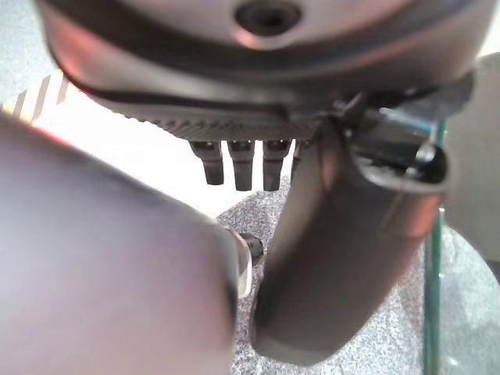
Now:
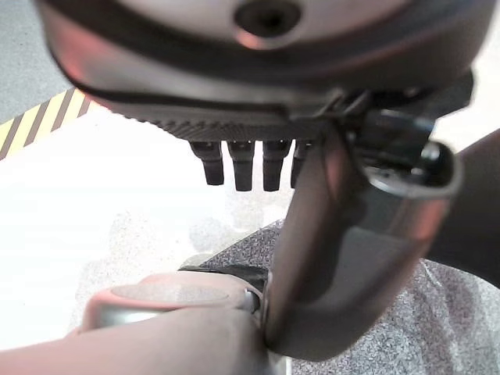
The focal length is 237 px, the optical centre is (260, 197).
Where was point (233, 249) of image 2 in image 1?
[219, 219]
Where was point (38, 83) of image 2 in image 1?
[13, 75]
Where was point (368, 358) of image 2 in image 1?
hidden
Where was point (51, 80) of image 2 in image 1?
[26, 71]
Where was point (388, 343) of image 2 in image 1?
hidden
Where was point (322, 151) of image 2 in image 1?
on the gripper
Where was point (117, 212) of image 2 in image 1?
hidden
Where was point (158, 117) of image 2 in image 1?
on the gripper
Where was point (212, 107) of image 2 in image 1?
on the gripper
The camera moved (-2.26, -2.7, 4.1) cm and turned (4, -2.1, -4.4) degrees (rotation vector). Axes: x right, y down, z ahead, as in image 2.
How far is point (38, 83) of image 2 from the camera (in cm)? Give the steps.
Same point in image 1: (13, 75)
Lens distortion: small
Without the rotation = (13, 75) rotated by (-4, 2.1, 4.4) degrees = (47, 82)
Shift in x = 47 - 38 = 9 px, too small to triangulate
Estimated depth ≈ 55.5 cm
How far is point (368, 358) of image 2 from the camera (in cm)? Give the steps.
Same point in image 1: hidden, so can't triangulate
Estimated depth ≈ 45.6 cm
